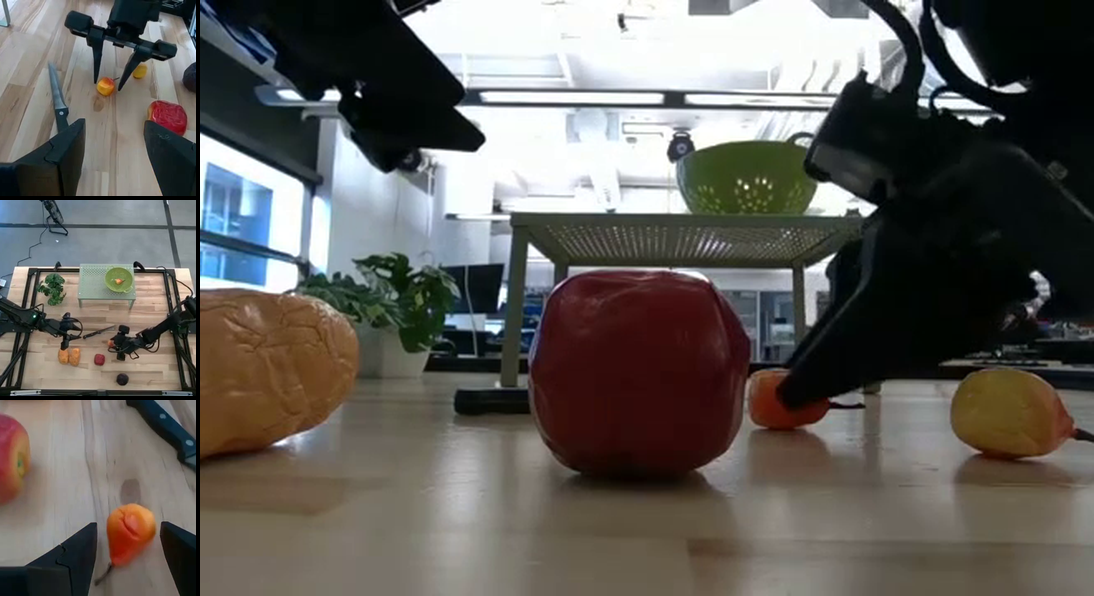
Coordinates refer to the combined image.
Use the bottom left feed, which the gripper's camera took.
Could you estimate how far the small orange-red fruit at (129, 530) is from the camera?
0.10 meters.
